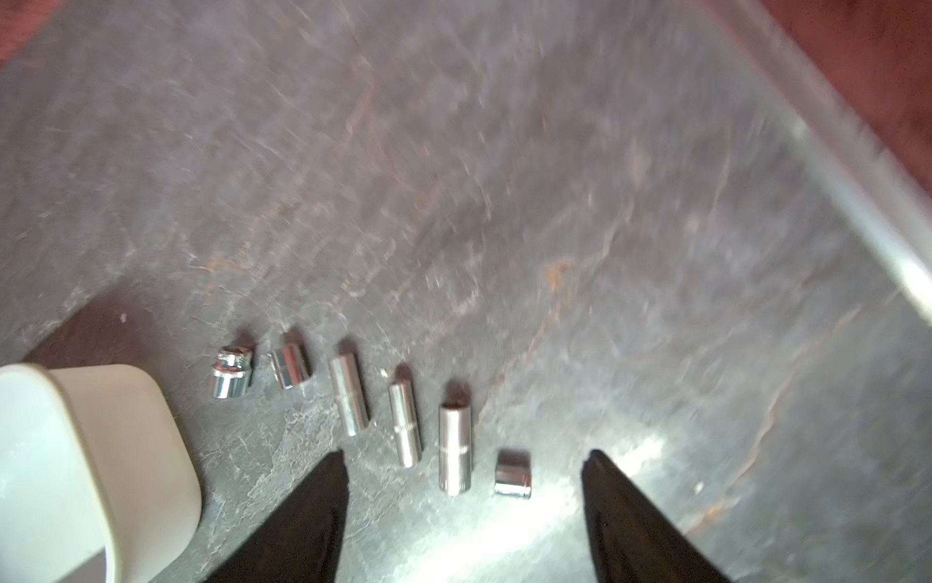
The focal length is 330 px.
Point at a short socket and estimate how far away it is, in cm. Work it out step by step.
Pixel: (512, 474)
Endpoints: (495, 475), (530, 481)
Size in the image = √((530 − 495)² + (481 − 475)²) = 36 px
Real size ≈ 2.2 cm
Depth = focal length × real size / size in the image = 330 × 2.2 / 36 = 20.2 cm
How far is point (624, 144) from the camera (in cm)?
20.0
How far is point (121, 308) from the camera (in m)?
0.27
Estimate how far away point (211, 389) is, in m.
0.25
